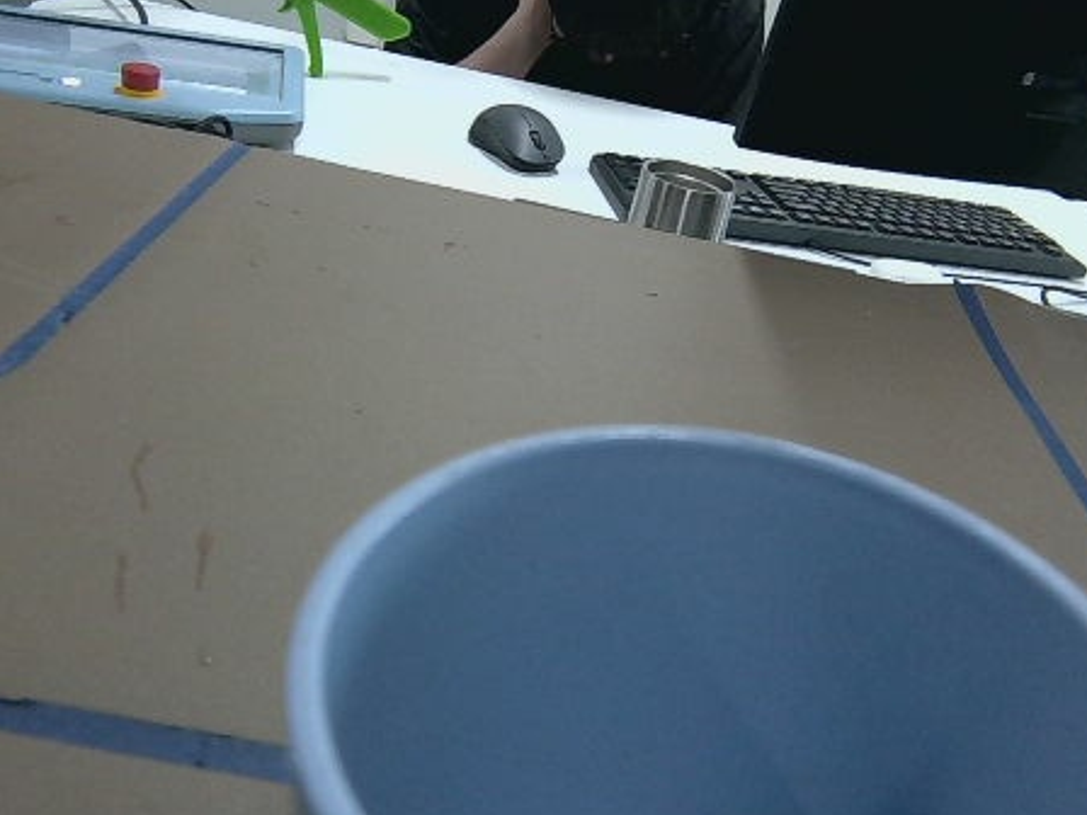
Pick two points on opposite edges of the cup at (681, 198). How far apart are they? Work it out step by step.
Real span ≈ 5.6 cm
Edges: (635, 189), (730, 208)
Apparent span = sqrt((730 - 635)^2 + (208 - 189)^2) = 97 px
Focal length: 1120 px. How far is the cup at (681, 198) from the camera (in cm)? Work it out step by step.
Depth = focal length * real span / apparent span = 1120 * 5.6 / 97 = 64.7 cm
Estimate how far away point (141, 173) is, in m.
0.544
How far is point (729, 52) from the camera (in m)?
1.425
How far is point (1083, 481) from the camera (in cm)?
45.9
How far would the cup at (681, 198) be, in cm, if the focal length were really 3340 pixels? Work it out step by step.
Depth = focal length * real span / apparent span = 3340 * 5.6 / 97 = 192.8 cm
